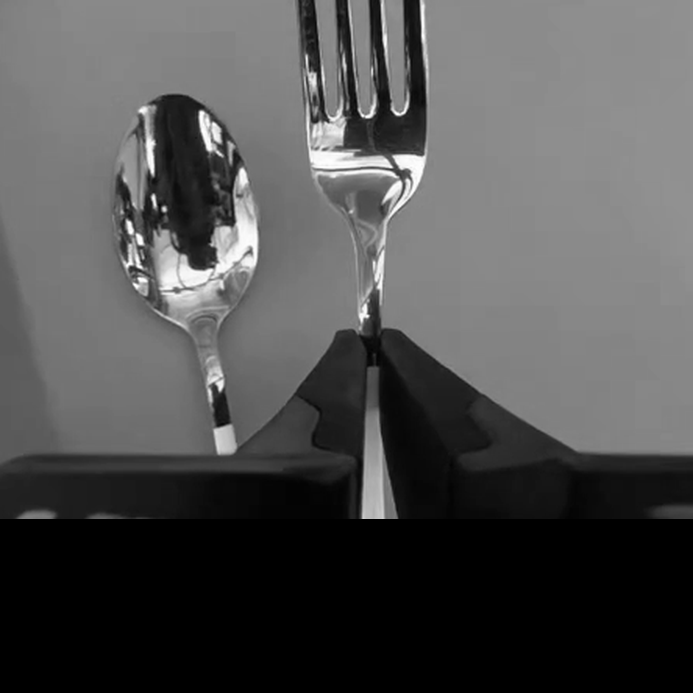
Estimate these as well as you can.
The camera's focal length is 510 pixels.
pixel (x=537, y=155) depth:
17.5 centimetres
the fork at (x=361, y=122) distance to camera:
10.7 centimetres
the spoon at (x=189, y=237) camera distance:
11.8 centimetres
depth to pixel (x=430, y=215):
15.6 centimetres
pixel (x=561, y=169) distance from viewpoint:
17.7 centimetres
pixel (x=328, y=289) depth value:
14.1 centimetres
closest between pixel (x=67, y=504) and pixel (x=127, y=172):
pixel (x=67, y=504)
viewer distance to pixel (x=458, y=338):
15.2 centimetres
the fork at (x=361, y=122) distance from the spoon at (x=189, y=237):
4.8 centimetres
